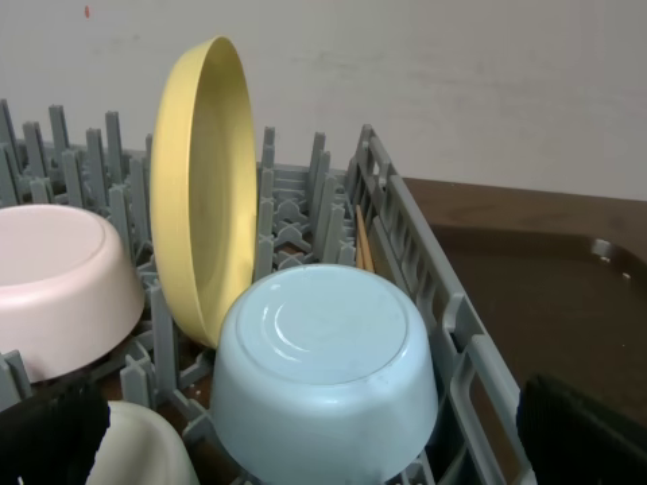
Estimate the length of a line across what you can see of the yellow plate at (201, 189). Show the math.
Actual size: about 15.0 cm
Edge pixels: (204, 43), (204, 344)
Apparent size = 344 - 43 = 301 px
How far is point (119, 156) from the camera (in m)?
0.464
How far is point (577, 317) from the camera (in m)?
0.396
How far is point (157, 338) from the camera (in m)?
0.239
